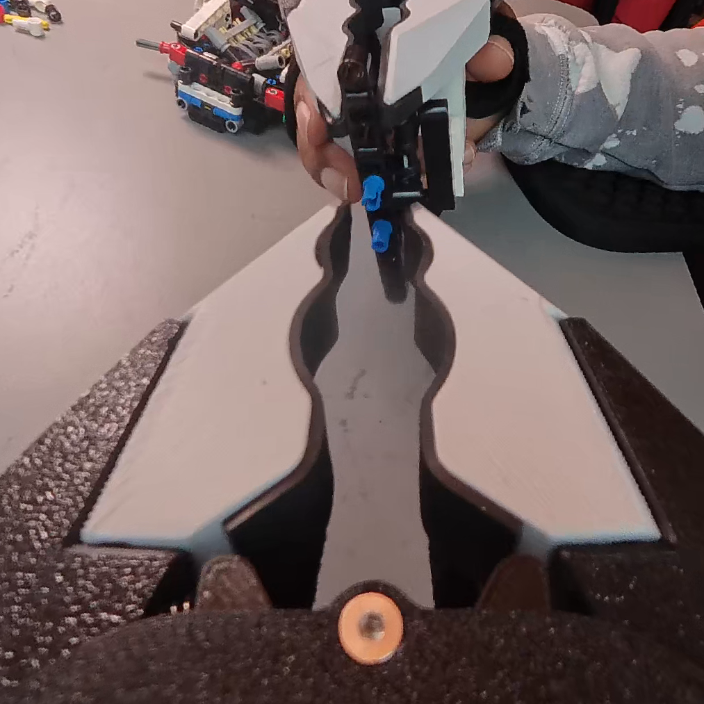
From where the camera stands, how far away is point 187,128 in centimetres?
31.0

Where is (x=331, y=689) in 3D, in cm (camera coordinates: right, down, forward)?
(-0.1, 2.8, 5.3)

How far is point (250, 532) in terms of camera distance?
7.0 centimetres

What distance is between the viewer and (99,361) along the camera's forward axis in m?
0.222

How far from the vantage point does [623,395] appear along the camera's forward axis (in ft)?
0.265

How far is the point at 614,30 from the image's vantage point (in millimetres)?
303

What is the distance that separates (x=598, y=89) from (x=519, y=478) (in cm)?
30.3

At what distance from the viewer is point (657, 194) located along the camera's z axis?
33.4cm

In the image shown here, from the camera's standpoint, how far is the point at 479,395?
0.082 m

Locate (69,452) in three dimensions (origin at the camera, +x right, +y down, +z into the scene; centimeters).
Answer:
(-3.6, 1.2, 7.8)

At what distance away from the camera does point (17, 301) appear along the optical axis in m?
0.230

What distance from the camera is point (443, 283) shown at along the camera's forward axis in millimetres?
104

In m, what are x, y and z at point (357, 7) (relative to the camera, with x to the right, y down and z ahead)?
(0.003, -0.109, 0.160)
